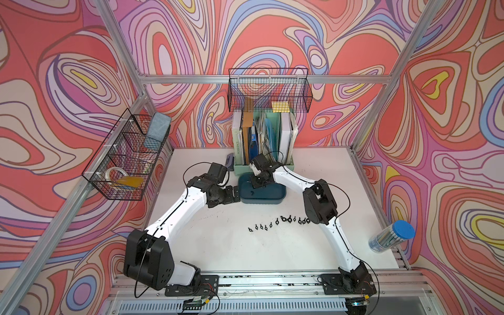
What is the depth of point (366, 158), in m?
1.16
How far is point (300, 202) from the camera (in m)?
1.00
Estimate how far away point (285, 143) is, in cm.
99.2
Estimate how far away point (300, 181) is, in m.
0.67
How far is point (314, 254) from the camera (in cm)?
83.0
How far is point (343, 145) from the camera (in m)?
1.27
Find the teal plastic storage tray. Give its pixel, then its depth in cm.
(270, 192), 101.3 cm
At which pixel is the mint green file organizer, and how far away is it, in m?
(254, 133), 0.982 m
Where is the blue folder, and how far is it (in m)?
(253, 147), 0.978 m
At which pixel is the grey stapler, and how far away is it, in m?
(230, 165), 1.078 m
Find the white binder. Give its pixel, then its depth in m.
(284, 139), 0.971 m
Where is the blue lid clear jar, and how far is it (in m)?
(394, 234), 0.698 m
